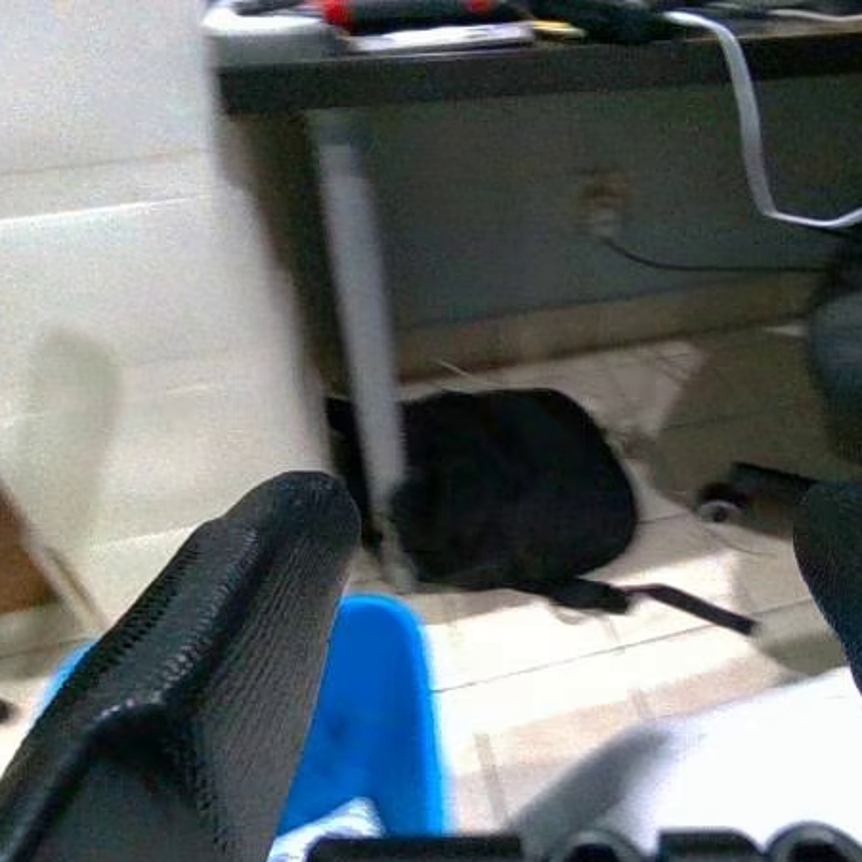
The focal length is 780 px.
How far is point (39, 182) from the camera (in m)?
0.55
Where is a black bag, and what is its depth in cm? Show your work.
Location: (495, 480)
Opposite edges: (565, 605), (592, 422)
Apparent size = sqrt((592 - 565)^2 + (605 - 422)^2) = 185 px
True size: about 24.3 cm
Distance = focal length * true size / apparent size = 780 * 24.3 / 185 = 102.5 cm
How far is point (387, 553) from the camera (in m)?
0.91
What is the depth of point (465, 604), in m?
0.96
